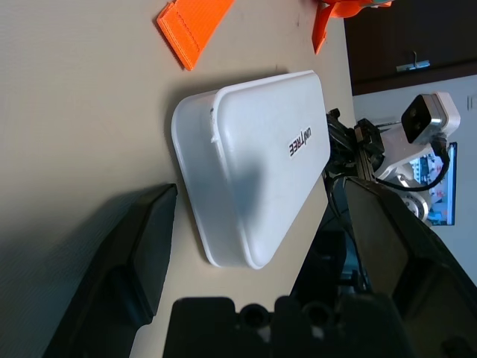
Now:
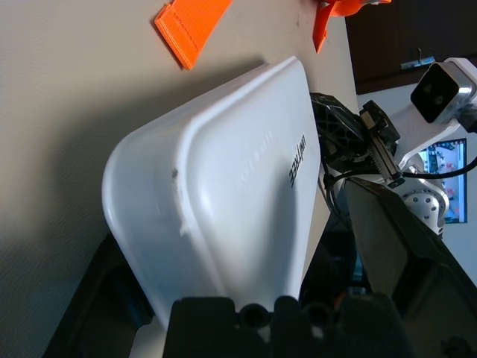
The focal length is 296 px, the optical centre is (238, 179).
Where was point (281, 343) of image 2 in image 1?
on the gripper
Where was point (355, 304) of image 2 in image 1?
on the gripper
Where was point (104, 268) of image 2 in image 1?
on the gripper
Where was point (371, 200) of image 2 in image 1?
on the gripper
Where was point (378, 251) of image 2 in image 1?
on the gripper
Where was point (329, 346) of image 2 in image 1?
on the gripper
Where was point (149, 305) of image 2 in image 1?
on the gripper
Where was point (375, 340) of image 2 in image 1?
on the gripper
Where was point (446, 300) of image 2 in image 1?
on the gripper
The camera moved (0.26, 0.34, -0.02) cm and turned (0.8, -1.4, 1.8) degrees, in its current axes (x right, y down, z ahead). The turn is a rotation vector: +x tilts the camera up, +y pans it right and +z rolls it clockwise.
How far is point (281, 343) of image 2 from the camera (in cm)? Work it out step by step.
Same point in image 1: it moves with the camera, so can't triangulate
Depth ≈ 5.5 cm
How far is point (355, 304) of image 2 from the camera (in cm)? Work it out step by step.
Same point in image 1: it moves with the camera, so can't triangulate
Depth ≈ 6.3 cm
